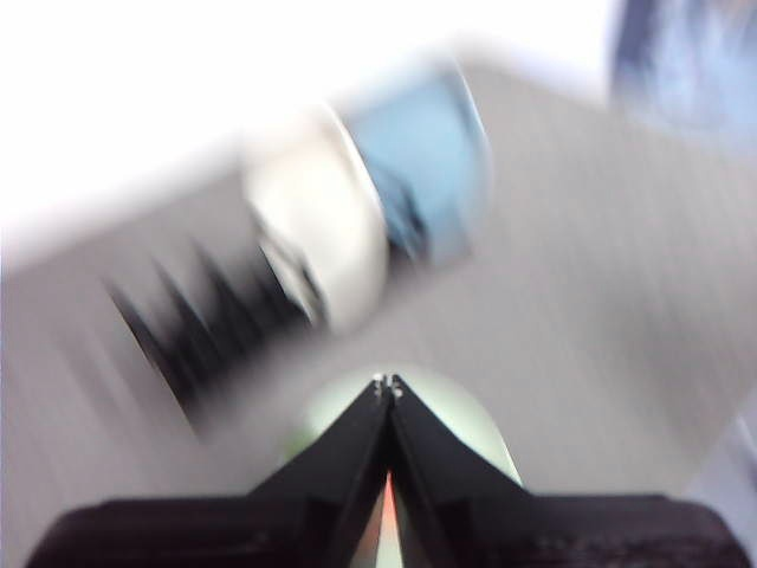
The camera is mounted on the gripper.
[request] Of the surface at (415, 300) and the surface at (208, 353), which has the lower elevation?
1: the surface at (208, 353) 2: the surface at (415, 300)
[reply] 2
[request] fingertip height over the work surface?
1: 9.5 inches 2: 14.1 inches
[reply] 2
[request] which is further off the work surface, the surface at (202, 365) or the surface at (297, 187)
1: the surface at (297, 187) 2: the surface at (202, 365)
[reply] 1
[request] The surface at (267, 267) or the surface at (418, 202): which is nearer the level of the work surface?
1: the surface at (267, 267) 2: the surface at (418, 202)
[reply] 1
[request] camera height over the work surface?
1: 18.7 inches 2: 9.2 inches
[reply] 1
